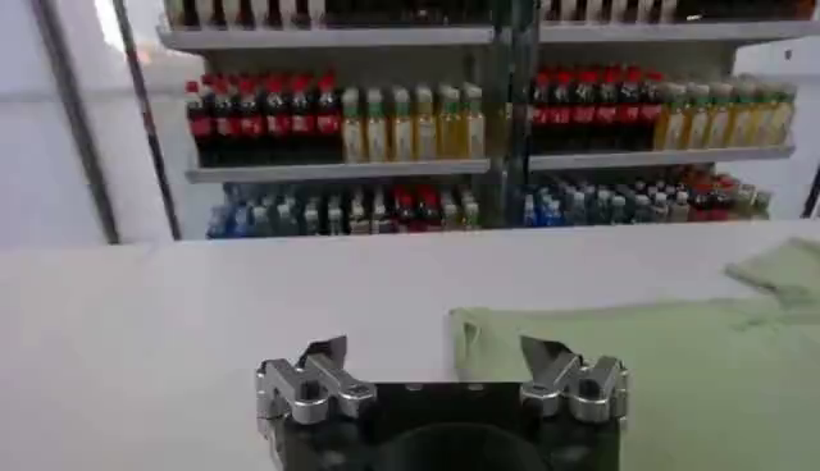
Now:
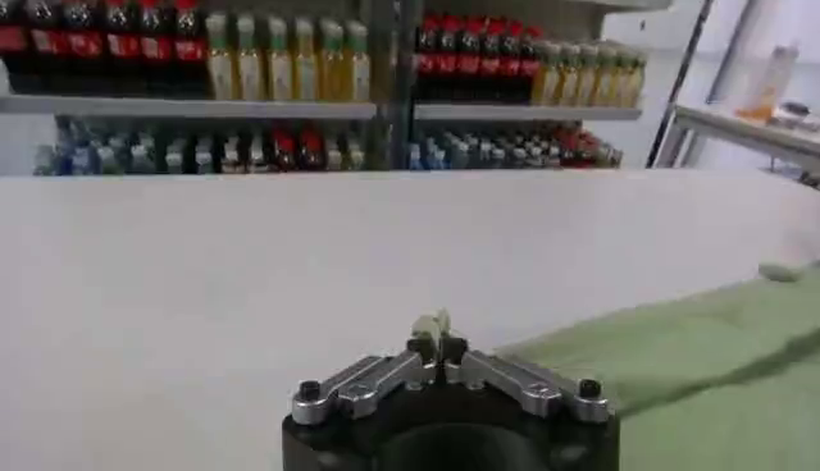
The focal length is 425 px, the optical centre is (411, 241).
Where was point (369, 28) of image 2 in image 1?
[483, 89]
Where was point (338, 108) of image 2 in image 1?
[454, 164]
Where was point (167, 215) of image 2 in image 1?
[324, 270]
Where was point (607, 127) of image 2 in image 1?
[748, 166]
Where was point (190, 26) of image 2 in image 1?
[330, 103]
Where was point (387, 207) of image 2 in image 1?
[515, 263]
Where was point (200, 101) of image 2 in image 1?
[334, 165]
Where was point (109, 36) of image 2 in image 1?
[268, 117]
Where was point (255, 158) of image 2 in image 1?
[378, 212]
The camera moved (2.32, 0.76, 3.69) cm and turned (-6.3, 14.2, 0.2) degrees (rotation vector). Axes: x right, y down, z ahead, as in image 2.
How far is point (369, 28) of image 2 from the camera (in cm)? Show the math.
Match in image 1: (483, 89)
Lens distortion: small
With the camera's turn undone = (483, 89) rotated by (6.3, -14.2, -0.2) degrees = (377, 36)
Disparity in x = 377 - 369 = 8 px, too small to triangulate
Depth by eye ≈ 117.7 cm
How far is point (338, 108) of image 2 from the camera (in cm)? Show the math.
Match in image 1: (454, 164)
Lens distortion: small
With the camera's turn undone = (454, 164) rotated by (6.3, -14.2, -0.2) degrees = (347, 114)
Disparity in x = 347 - 338 = 9 px, too small to triangulate
Depth by eye ≈ 118.3 cm
